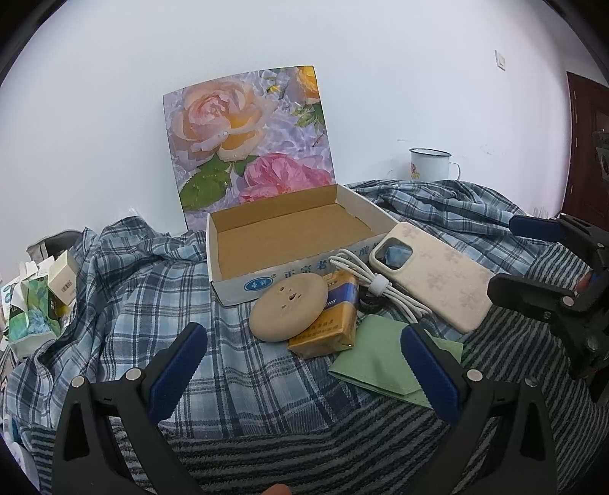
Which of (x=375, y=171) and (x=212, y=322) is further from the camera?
(x=375, y=171)

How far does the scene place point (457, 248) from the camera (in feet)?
0.92

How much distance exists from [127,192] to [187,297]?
0.30 m

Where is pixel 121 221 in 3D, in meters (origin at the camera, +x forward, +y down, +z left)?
(0.329, -0.064, 0.335)

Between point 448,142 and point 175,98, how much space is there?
73.7cm

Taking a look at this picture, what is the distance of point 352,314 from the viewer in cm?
17.9

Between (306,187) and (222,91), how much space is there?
24.7 centimetres

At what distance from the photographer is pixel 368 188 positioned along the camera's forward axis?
0.41m

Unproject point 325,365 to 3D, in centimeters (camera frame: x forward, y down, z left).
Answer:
(17.5, 8.8, -1.7)

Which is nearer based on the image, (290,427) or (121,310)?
(290,427)

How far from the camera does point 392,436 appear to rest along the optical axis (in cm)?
9.9

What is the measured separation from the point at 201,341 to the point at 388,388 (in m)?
0.12

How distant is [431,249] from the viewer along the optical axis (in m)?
0.23

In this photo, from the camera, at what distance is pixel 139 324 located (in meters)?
0.22

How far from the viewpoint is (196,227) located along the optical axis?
39.6 centimetres

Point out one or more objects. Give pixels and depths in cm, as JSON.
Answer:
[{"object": "open cardboard box", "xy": [228, 248], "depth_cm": 33.9}, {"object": "striped grey towel", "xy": [305, 449], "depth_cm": 10.1}, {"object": "white enamel mug", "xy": [432, 164], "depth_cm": 43.1}, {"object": "green snap pouch", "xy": [381, 366], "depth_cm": 15.3}, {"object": "cream phone case", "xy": [438, 282], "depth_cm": 20.3}, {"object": "yellow tissue pack", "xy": [335, 324], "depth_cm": 16.9}]

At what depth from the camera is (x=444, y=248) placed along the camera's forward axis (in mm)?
221
